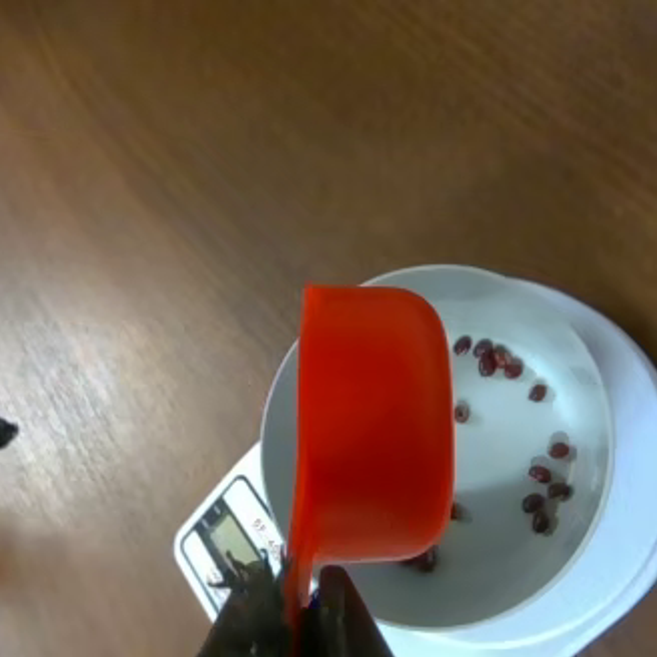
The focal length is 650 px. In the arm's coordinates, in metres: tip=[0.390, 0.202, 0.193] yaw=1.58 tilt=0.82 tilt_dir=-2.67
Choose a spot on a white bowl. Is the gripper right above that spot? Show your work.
White bowl: pixel (501, 561)
Where the gripper would land: (492, 572)
Offset right in the image ~ 0.002 m
Offset up in the image ~ 0.004 m
Image right, in the arm's axes = (cos(yaw), sin(yaw)) = (cos(1.58), sin(1.58)) = (-0.009, 1.000)
Image up, in the arm's axes = (-sin(yaw), cos(yaw)) = (-1.000, -0.009)
Move = offset right * image right + offset up * image up = 0.002 * (-0.009, 1.000) + 0.004 * (-1.000, -0.009) = (-0.004, 0.002) m
New position = tip + move = (0.390, 0.202) + (-0.004, 0.002) = (0.386, 0.204) m
Length of the move = sqrt((-0.004)**2 + 0.002**2) = 0.004 m
Lined up (within 0.02 m)? 0.004 < 0.02, so yes
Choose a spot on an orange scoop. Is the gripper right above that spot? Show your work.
Orange scoop: pixel (403, 459)
Where the gripper would land: (492, 572)
Offset right in the image ~ 0.012 m (as if seen from straight overhead; perspective puts the point's pixel left of the landing spot)
Offset up in the image ~ 0.021 m
Image right, in the arm's axes = (cos(yaw), sin(yaw)) = (cos(1.58), sin(1.58)) = (-0.009, 1.000)
Image up, in the arm's axes = (-sin(yaw), cos(yaw)) = (-1.000, -0.009)
Move = offset right * image right + offset up * image up = 0.012 * (-0.009, 1.000) + 0.021 * (-1.000, -0.009) = (-0.021, 0.012) m
New position = tip + move = (0.390, 0.202) + (-0.021, 0.012) = (0.369, 0.214) m
Length of the move = sqrt((-0.021)**2 + 0.012**2) = 0.024 m
Lined up (within 0.02 m)? 0.024 >= 0.02, so no
